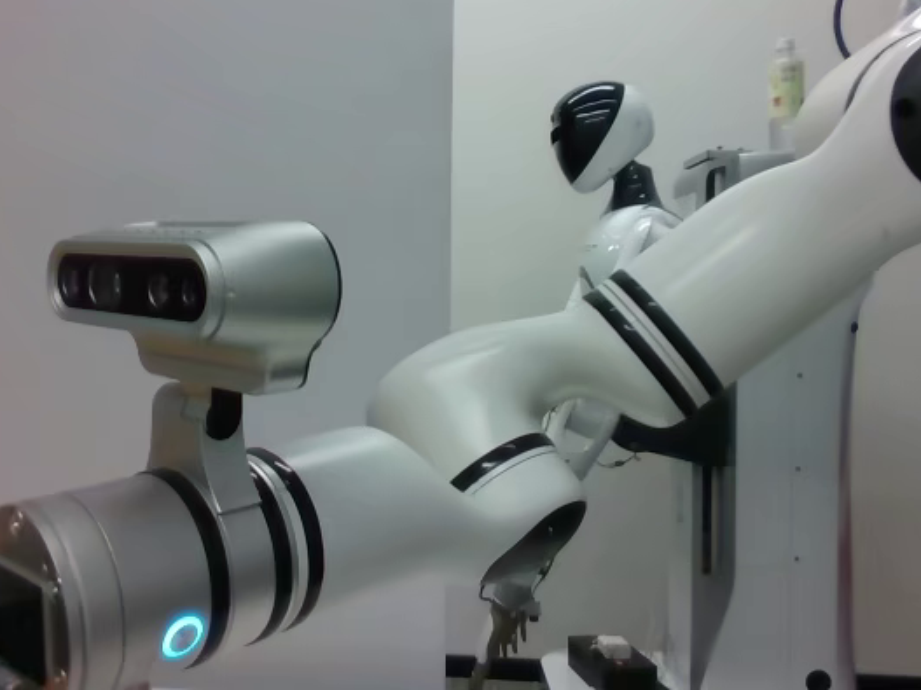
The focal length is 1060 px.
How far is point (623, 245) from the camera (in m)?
1.918
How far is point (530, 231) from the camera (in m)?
2.572
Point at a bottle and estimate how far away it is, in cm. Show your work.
Location: (785, 74)
Edges: (786, 39), (786, 149)
Size in pixels = 149 - 39 = 110 px
True size ≈ 20.6 cm
Depth = focal length * true size / size in pixels = 1060 * 20.6 / 110 = 198.5 cm
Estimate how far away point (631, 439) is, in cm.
197.2
